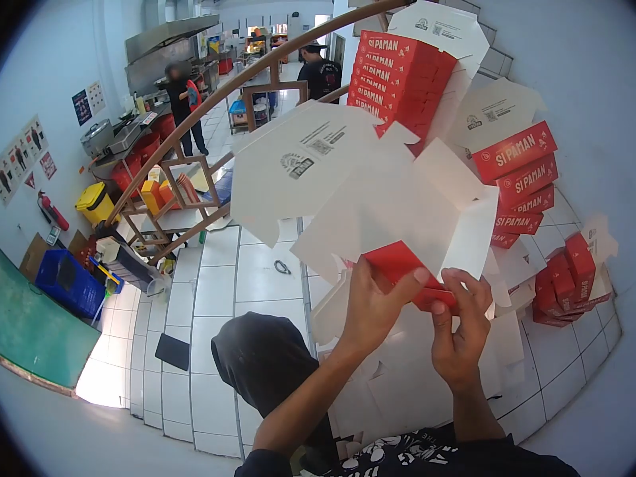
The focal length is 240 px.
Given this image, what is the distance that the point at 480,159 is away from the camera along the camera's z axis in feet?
1.15

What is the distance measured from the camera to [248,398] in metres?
0.28

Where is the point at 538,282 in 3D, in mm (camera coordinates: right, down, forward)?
(614, 127, 465)

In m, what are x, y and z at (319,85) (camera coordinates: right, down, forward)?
(-0.005, -1.237, 1.705)

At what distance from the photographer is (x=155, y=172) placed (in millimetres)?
1343

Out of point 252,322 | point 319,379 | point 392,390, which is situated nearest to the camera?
point 319,379

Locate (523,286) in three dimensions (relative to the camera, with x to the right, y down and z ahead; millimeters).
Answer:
(496, 119, 428)

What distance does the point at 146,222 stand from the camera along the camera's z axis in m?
1.41

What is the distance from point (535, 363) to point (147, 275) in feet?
7.09

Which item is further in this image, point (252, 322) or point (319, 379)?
point (252, 322)

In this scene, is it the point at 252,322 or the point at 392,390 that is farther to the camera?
the point at 392,390

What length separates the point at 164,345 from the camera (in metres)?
1.11

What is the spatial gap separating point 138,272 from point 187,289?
1.837 feet

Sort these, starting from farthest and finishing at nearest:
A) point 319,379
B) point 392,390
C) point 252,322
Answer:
1. point 392,390
2. point 252,322
3. point 319,379

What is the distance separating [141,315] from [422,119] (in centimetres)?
219.5

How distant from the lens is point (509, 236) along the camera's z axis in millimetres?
448

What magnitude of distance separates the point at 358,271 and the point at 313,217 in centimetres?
6.8

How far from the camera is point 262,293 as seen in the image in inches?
39.35

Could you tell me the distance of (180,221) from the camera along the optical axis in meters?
1.39

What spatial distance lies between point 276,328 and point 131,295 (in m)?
2.40

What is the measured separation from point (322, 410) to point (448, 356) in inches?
6.83

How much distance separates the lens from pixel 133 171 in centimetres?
217.1

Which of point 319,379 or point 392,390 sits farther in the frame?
point 392,390
